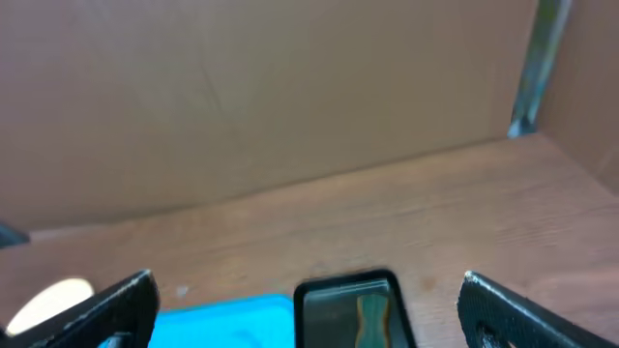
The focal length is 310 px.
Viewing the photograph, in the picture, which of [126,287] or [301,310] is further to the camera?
[301,310]

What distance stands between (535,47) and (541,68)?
2.27 inches

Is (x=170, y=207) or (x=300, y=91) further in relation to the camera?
(x=170, y=207)

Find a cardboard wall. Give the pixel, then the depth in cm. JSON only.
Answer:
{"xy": [289, 97], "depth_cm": 68.1}

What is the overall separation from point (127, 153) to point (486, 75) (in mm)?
841

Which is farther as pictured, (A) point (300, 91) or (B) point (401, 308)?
(A) point (300, 91)

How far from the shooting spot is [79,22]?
1.787 feet

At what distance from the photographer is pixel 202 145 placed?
743 mm

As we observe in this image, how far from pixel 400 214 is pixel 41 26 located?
30.46 inches

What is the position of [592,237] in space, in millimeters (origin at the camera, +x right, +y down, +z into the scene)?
(514, 116, 559)

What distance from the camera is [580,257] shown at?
0.54 meters

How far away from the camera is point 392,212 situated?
0.70 metres

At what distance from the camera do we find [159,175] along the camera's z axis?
793mm

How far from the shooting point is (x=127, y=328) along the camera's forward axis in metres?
0.08

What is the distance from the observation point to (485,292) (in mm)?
81

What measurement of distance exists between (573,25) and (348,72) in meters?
0.46

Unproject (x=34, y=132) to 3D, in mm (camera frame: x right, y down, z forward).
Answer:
(-600, -88, 683)

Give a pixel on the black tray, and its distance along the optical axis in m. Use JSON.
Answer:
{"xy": [324, 309], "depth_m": 0.569}

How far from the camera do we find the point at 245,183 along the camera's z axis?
2.749 feet
